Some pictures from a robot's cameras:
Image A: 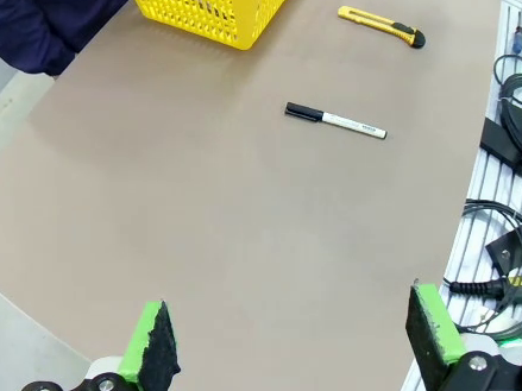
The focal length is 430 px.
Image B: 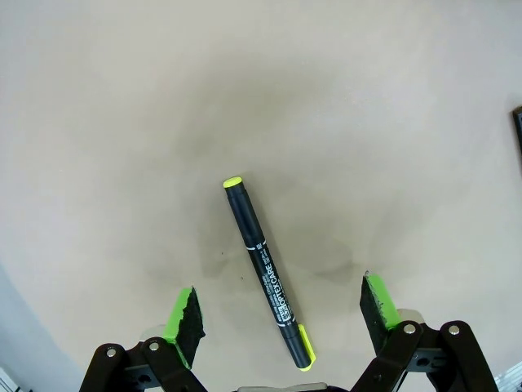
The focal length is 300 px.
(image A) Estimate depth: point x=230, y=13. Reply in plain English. Its depth is about 0.518 metres.
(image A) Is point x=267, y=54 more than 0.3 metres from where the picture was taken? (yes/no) yes
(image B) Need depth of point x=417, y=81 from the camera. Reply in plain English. Its depth is about 0.122 metres.
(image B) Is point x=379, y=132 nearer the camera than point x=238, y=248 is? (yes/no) yes
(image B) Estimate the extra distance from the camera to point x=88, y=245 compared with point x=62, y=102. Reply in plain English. Point x=88, y=245 sits 0.028 metres further back.
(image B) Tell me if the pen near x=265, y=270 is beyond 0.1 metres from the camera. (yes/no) yes
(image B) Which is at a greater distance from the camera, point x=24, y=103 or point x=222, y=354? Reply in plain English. Point x=222, y=354, by depth.
